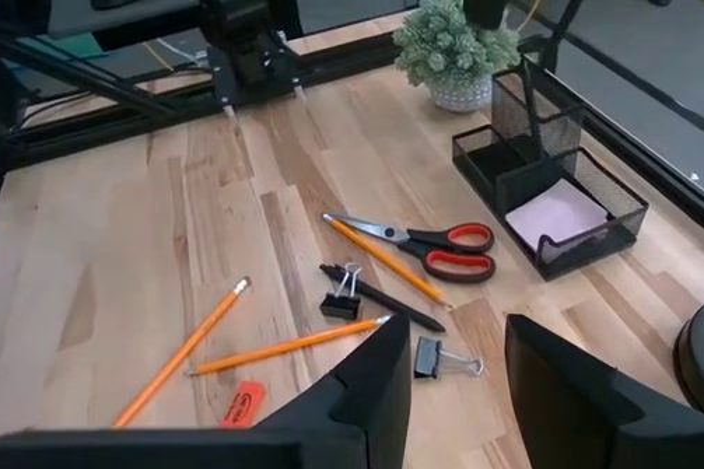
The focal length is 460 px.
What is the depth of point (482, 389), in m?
0.36
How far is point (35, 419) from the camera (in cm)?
37.0
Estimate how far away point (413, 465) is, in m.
0.33
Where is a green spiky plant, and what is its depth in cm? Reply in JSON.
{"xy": [452, 51], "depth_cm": 52.8}
